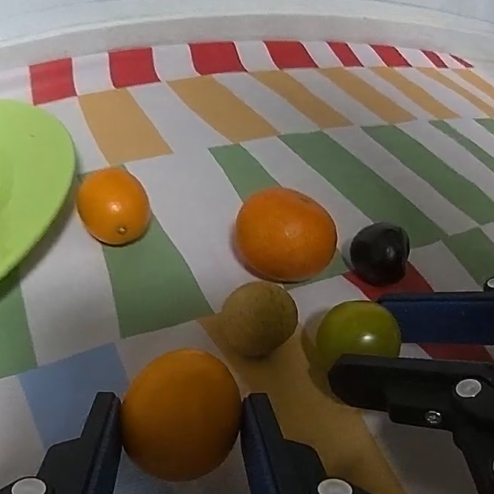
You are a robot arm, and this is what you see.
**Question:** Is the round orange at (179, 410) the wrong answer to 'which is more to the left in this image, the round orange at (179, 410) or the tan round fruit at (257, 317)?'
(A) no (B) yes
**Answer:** (A) no

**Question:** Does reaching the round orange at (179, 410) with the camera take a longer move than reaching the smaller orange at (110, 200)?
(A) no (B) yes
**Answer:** (A) no

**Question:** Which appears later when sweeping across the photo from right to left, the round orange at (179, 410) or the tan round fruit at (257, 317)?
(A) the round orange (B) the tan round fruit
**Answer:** (A) the round orange

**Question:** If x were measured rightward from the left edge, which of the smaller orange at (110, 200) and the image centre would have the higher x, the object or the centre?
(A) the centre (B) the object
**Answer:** (A) the centre

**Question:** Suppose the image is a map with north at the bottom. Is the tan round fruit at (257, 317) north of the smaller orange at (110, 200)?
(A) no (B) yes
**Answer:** (B) yes

